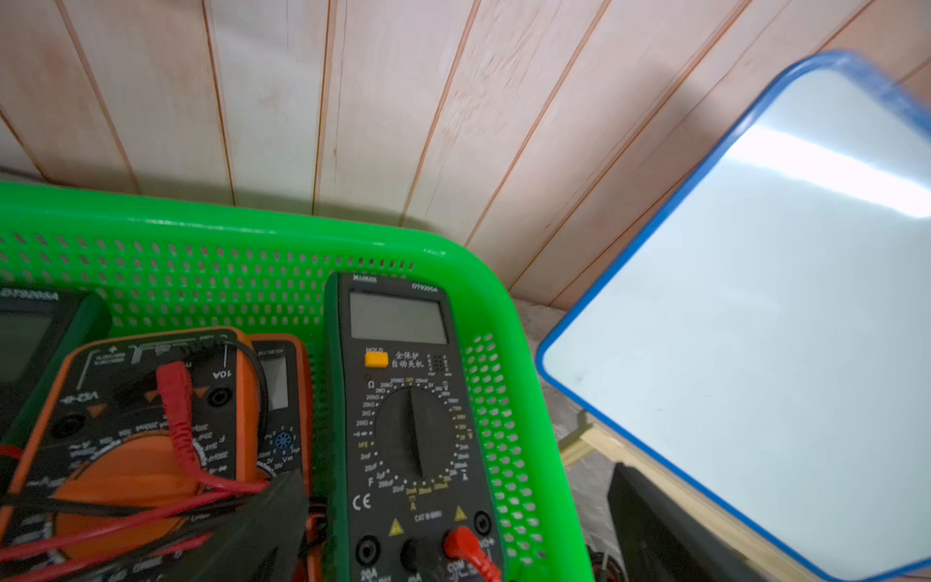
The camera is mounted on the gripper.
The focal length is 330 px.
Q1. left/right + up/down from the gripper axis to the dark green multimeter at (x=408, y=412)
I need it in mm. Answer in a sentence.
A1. Move the gripper 26 mm to the left and 41 mm down.

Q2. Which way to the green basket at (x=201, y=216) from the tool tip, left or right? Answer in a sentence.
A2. For the green basket at (x=201, y=216), it's left.

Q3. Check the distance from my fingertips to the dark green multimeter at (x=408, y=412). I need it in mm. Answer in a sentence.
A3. That's about 83 mm.

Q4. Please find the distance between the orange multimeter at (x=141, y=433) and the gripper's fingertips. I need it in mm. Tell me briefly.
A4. Around 140 mm to the orange multimeter at (x=141, y=433).

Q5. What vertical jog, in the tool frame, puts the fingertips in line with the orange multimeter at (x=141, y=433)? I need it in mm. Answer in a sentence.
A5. In the tool frame, the vertical correction needed to align with the orange multimeter at (x=141, y=433) is 21 mm down.

